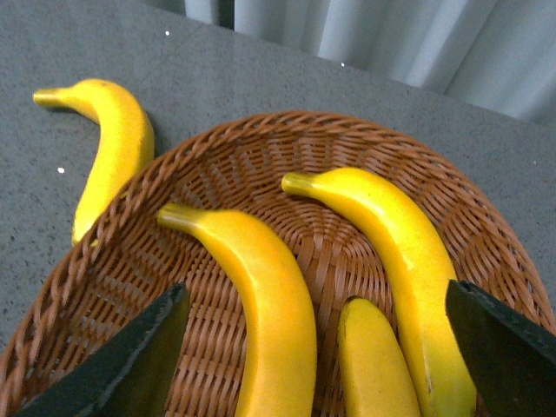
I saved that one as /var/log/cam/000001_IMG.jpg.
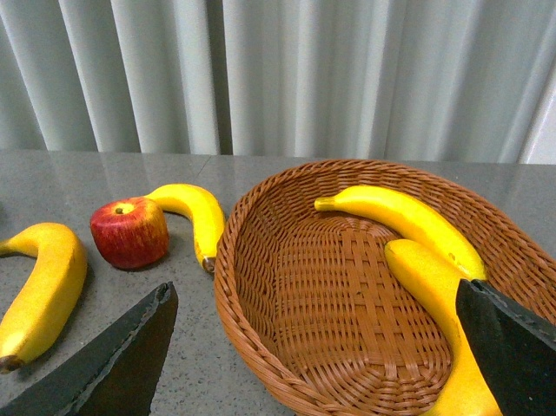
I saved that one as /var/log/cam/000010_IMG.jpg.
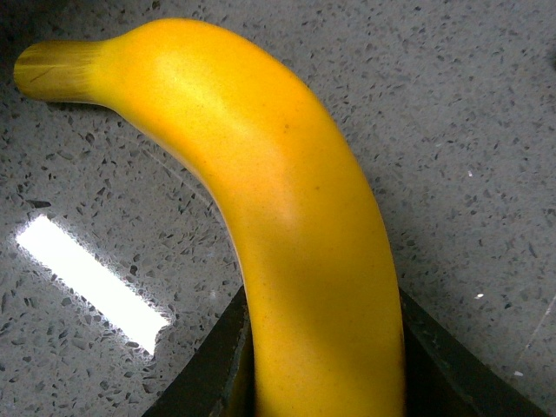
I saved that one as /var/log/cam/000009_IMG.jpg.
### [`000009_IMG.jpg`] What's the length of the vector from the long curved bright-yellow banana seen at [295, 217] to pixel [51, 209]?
3.2 in

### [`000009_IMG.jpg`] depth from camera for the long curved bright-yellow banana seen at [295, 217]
2.6 in

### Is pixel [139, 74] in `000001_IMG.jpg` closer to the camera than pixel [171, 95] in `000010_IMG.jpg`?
yes

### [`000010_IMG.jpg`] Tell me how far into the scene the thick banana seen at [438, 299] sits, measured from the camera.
10.4 in

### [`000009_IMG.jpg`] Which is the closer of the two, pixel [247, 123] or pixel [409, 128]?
pixel [247, 123]

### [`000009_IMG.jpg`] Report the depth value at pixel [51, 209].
4.1 in

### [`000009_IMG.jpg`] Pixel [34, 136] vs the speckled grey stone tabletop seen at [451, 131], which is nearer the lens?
pixel [34, 136]

